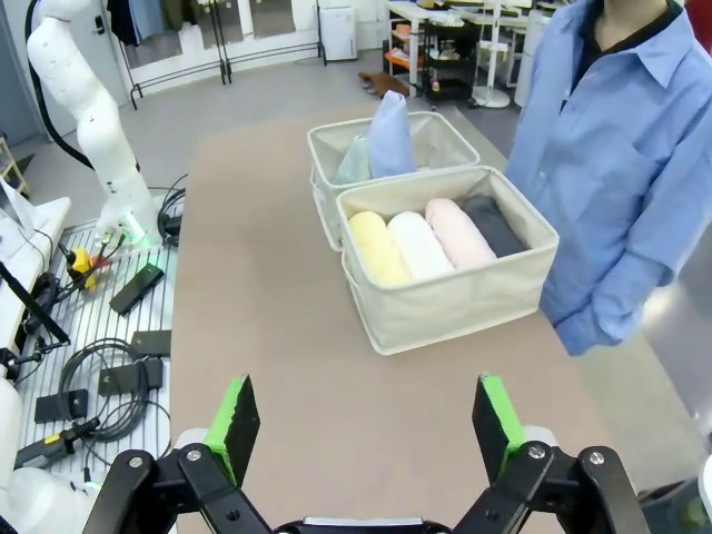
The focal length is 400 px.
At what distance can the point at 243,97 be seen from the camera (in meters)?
3.253

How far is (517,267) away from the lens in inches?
20.02

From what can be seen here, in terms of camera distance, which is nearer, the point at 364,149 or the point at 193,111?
the point at 364,149

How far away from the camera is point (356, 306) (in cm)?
63.6

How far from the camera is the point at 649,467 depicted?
1149 millimetres

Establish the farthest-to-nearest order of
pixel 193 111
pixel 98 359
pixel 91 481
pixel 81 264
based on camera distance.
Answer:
pixel 193 111 > pixel 81 264 > pixel 98 359 > pixel 91 481

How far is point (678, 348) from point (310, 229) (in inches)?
72.46

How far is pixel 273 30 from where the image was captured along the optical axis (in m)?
3.556

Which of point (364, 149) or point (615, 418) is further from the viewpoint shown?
point (615, 418)

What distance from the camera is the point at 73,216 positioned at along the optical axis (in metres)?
2.332

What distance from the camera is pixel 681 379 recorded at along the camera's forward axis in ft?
4.509

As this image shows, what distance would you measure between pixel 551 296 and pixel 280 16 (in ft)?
13.061

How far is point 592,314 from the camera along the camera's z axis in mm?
669

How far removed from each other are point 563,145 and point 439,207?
243 millimetres

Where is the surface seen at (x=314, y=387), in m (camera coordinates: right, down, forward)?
(-0.059, 0.156, 0.545)

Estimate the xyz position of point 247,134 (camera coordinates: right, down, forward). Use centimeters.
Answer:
(-30.5, -39.5, 105.1)

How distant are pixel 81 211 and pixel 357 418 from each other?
8.999ft

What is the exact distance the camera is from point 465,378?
543mm

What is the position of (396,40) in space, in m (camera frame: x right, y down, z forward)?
(0.352, -2.088, 3.156)

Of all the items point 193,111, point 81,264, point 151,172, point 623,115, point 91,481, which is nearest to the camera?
point 623,115

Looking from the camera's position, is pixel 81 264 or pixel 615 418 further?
pixel 615 418

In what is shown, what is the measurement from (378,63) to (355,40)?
349 millimetres

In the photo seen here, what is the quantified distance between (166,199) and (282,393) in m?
0.761
